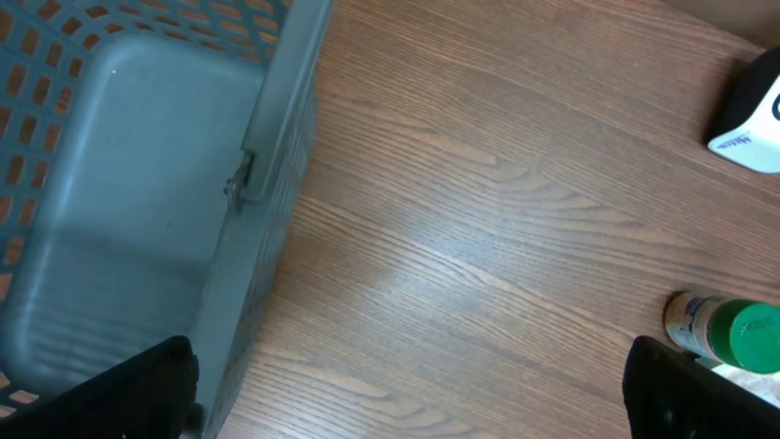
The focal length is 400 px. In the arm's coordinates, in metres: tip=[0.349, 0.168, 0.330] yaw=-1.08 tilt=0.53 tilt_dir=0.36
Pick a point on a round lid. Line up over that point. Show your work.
Round lid: pixel (746, 321)
Spot straight below the gripper: (367, 271)
Offset right in the picture ≈ 0.351 m
Offset up in the picture ≈ -0.040 m
Picture right, in the arm's axes = (cos(yaw), sin(yaw)) = (cos(-1.08), sin(-1.08)) = (0.471, -0.882)
Picture up, in the arm's axes = (-sin(yaw), cos(yaw)) = (0.882, 0.471)
Move = offset right * picture right + offset up * picture up = 0.351 * (0.471, -0.882) + (-0.040) * (0.882, 0.471) = (0.130, -0.328) m
New position = tip + move = (0.349, 0.168) + (0.130, -0.328) = (0.479, -0.160) m
Distance to move = sqrt(0.130^2 + (-0.328)^2) = 0.353 m
Lined up already (within 0.02 m)? 0.353 >= 0.02, so no
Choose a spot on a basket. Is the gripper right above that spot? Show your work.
Basket: pixel (159, 111)
Spot straight below the gripper: (367, 271)
Offset right in the picture ≈ -0.218 m
Offset up in the picture ≈ 0.164 m
Picture right, in the arm's axes = (cos(yaw), sin(yaw)) = (cos(-1.08), sin(-1.08)) = (0.471, -0.882)
Picture up, in the arm's axes = (-sin(yaw), cos(yaw)) = (0.882, 0.471)
Move = offset right * picture right + offset up * picture up = -0.218 * (0.471, -0.882) + 0.164 * (0.882, 0.471) = (0.042, 0.270) m
New position = tip + move = (0.349, 0.168) + (0.042, 0.270) = (0.391, 0.438) m
Distance to move = sqrt(0.042^2 + 0.270^2) = 0.273 m
Lined up (within 0.02 m)? 0.273 >= 0.02, so no
